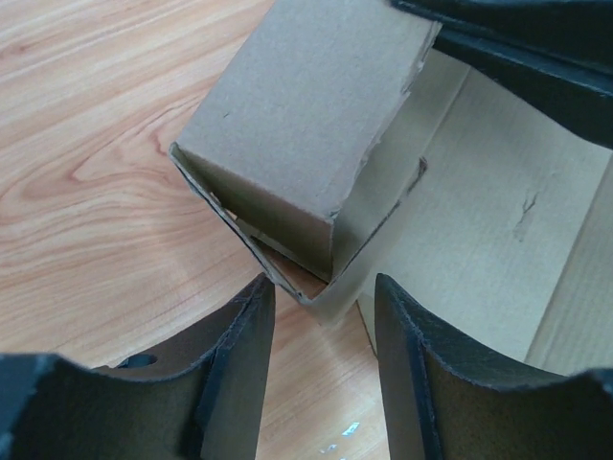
Q1. Is it the case that the spot at pixel (52, 136) is closer to the camera than the box located at (297, 115)? Yes or no?
A1. No

Q2. what depth is the spot at pixel (238, 328) at
Report lengths in centimetres.
A2. 9.4 cm

Q3. Is it the spot at pixel (432, 401) or the spot at pixel (141, 26) that's farther from the camera?
A3. The spot at pixel (141, 26)

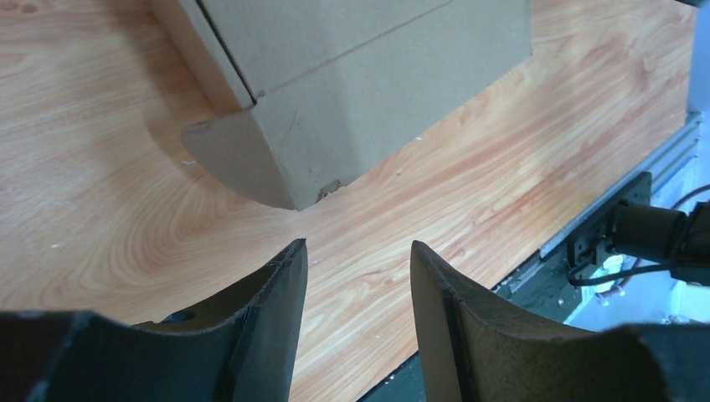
Q4. Is it the case that the spot at pixel (208, 213) is closer to the camera than the box located at (352, 92)? Yes or no?
A4. No

Q5. what depth is the spot at pixel (449, 369) at
Report lengths in centimetres.
A5. 8.2 cm

Q6. Is it the spot at pixel (228, 208) or the spot at pixel (20, 238) that's farther from the camera?
A6. The spot at pixel (228, 208)

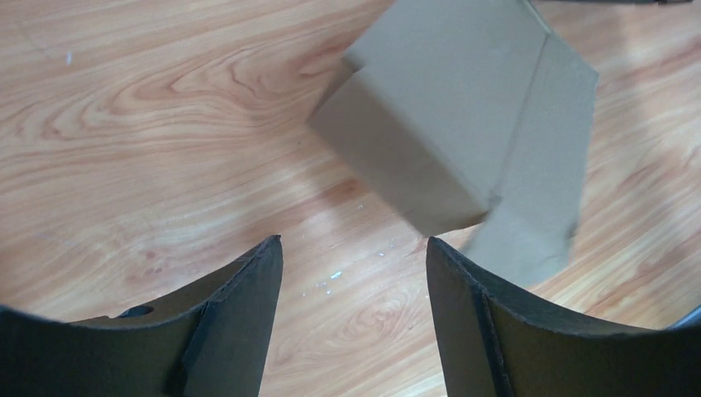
Q7. Is it the case that the spot at pixel (57, 90) is closer to the camera than the spot at pixel (493, 223)? Yes or no?
A7. No

Q8. what depth is the spot at pixel (30, 256) at
Report lengths in centimetres.
A8. 21.2 cm

Q9. Is it the box located at (463, 107) or the spot at pixel (64, 255) that's farther from the camera?
A9. The spot at pixel (64, 255)

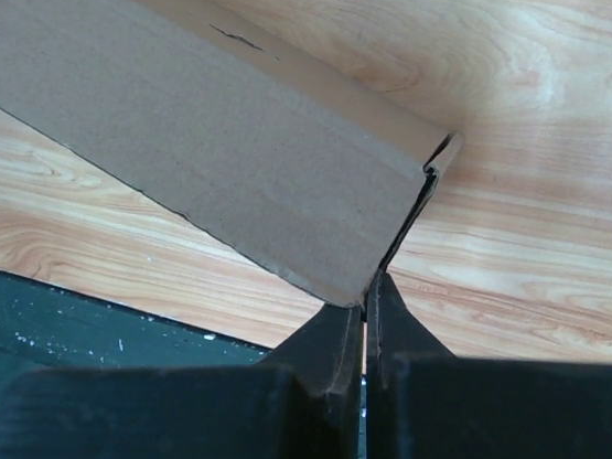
Q10. Is it the case that the spot at pixel (107, 358) is closer to the camera than the spot at pixel (598, 405)? Yes or no?
A10. No

Q11. what depth is the spot at pixel (503, 221) at
Report lengths in centimetres.
A11. 21.3 cm

Q12. Is it the spot at pixel (57, 259) or the spot at pixel (532, 254) that's farther from the camera?
A12. The spot at pixel (57, 259)

